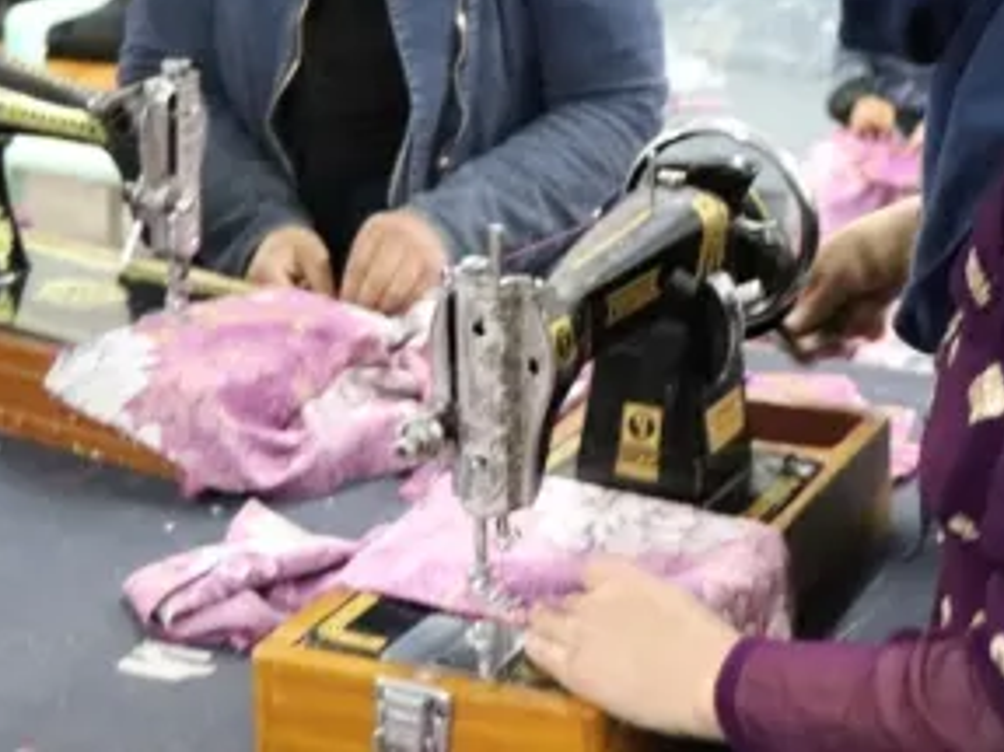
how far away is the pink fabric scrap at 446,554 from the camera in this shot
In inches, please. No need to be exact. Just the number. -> 80
